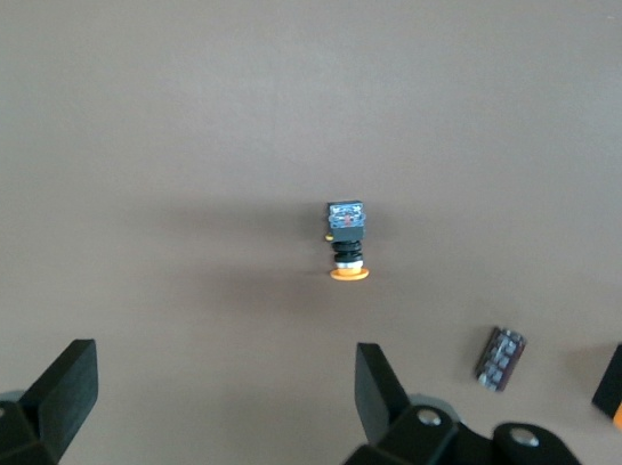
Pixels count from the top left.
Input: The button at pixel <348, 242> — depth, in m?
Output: ~0.454 m
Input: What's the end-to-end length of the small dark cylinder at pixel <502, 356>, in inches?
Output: ~2.6 in
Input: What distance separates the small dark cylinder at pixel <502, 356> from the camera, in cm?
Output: ~45.5 cm
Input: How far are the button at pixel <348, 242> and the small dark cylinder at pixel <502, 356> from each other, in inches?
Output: ~7.9 in
